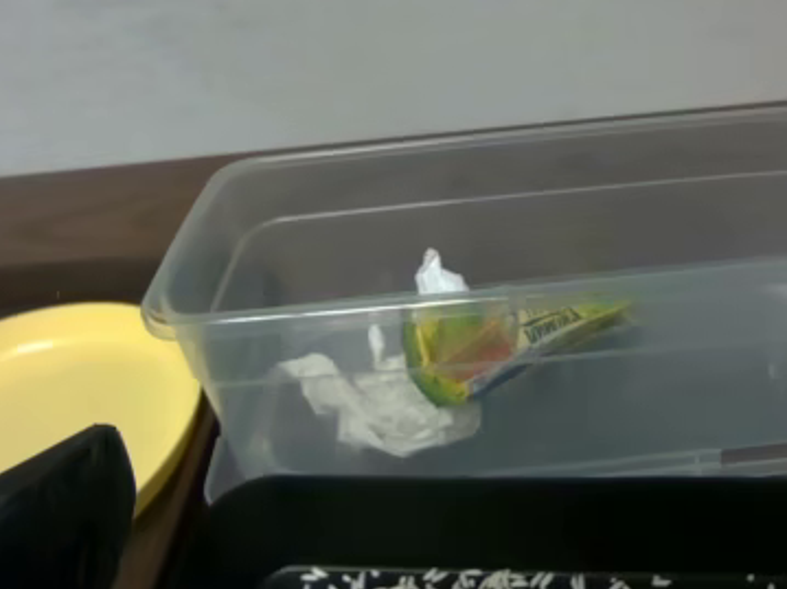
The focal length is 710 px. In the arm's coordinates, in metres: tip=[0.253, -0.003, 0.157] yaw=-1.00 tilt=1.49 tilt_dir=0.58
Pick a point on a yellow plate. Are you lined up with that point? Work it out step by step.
Yellow plate: at (62, 368)
Spot straight below the gripper: below the picture
Gap right in the picture ≈ -0.240 m
Gap up in the picture ≈ 0.230 m
Picture right, in the arm's axes = (cos(yaw), sin(yaw)) = (cos(-1.00), sin(-1.00)) = (0.540, -0.841)
Picture up, in the arm's axes = (-sin(yaw), cos(yaw)) = (0.841, 0.540)
Move = gap right * picture right + gap up * picture up = -0.240 * (0.540, -0.841) + 0.230 * (0.841, 0.540) = (0.064, 0.326) m
Target = tip + move = (0.253, -0.003) + (0.064, 0.326) = (0.317, 0.323) m
Distance to move = sqrt(0.064^2 + 0.326^2) = 0.332 m
Lined up (within 0.02 m)? 0.332 >= 0.02, so no
